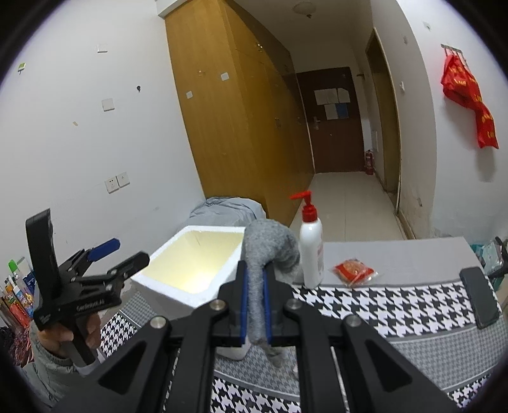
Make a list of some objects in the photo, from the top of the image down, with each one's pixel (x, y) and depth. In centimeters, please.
- wooden wardrobe: [237, 88], 116.3 cm
- white wall socket: [107, 104], 81.7 cm
- brown door: [336, 137], 317.8 cm
- red fire extinguisher: [369, 161], 295.0 cm
- white wall socket: [123, 180], 101.8 cm
- white wall socket: [112, 185], 94.8 cm
- white pump bottle: [311, 246], 32.8 cm
- white foam box: [188, 272], 37.7 cm
- red snack packet: [353, 272], 35.0 cm

